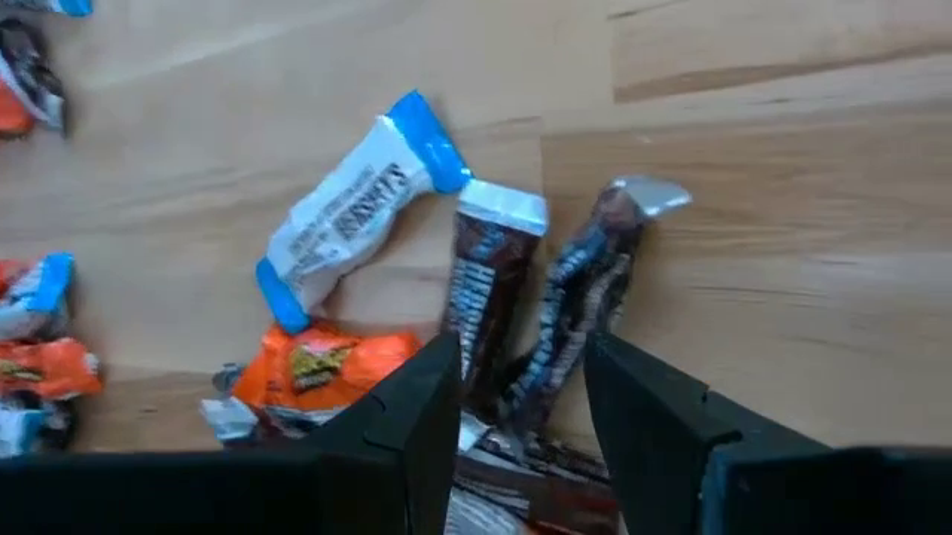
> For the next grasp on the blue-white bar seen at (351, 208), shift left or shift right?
left
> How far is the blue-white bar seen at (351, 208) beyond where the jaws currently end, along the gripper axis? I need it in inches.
2.6 inches
